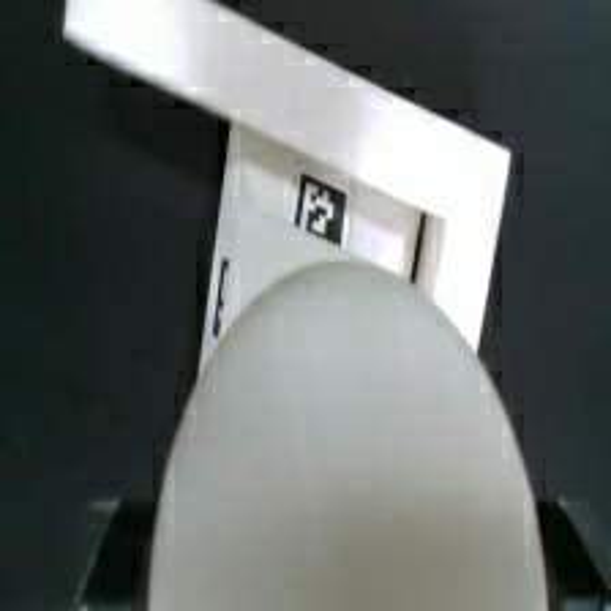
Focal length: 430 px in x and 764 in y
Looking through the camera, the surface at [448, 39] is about 7.5 in away.
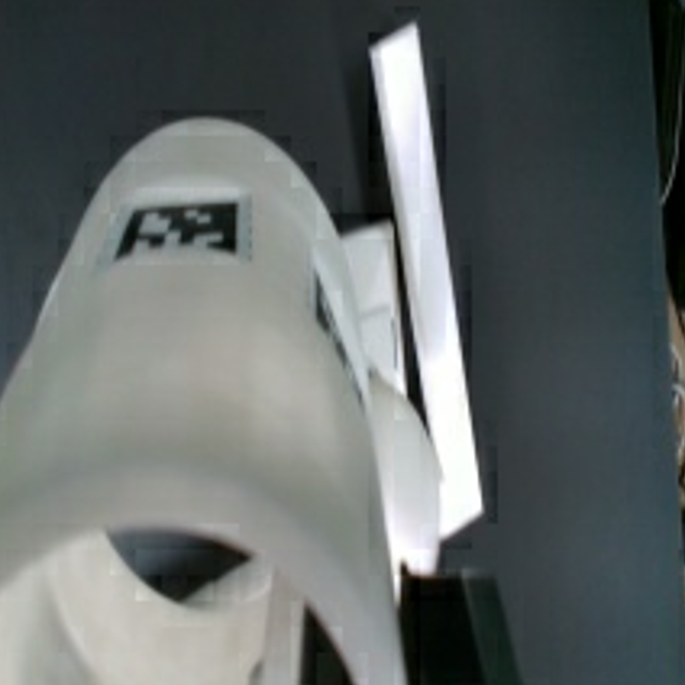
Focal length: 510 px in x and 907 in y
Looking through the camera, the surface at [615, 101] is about 12.6 in away.
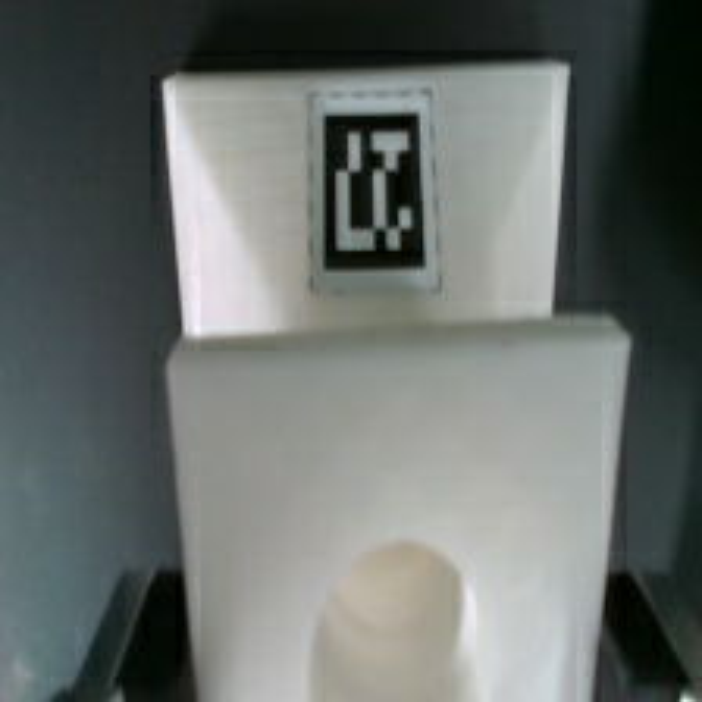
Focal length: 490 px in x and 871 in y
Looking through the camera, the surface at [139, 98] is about 4.5 in away.
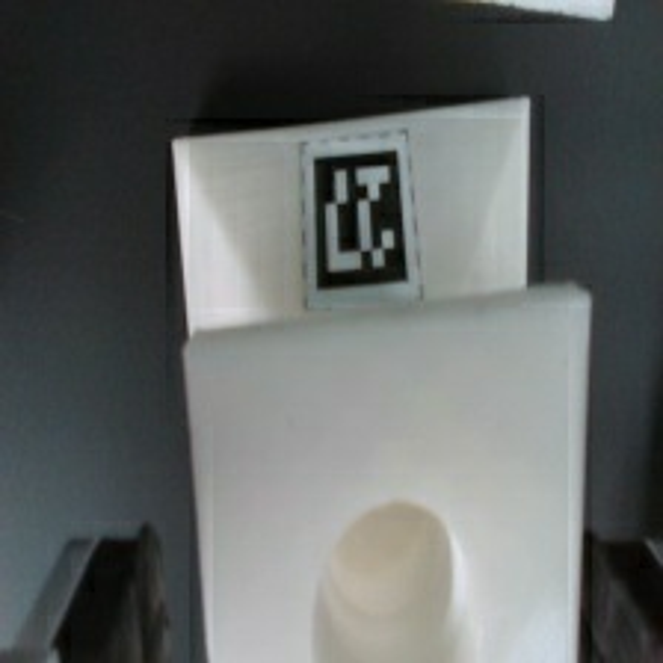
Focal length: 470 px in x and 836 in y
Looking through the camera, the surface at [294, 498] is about 2.8 in away.
